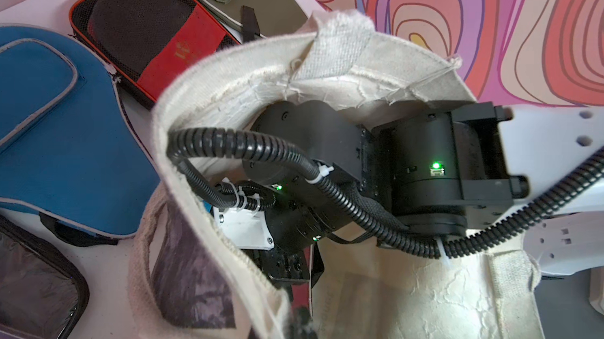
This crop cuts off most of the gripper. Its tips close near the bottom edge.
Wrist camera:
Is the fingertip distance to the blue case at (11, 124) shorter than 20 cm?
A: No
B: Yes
A
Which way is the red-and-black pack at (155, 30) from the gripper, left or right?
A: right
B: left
B
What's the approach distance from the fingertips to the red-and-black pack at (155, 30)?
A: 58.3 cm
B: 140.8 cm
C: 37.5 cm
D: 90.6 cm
C
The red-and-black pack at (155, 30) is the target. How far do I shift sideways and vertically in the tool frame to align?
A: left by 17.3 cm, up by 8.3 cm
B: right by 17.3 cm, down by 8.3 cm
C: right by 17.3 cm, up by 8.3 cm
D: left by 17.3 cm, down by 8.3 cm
A
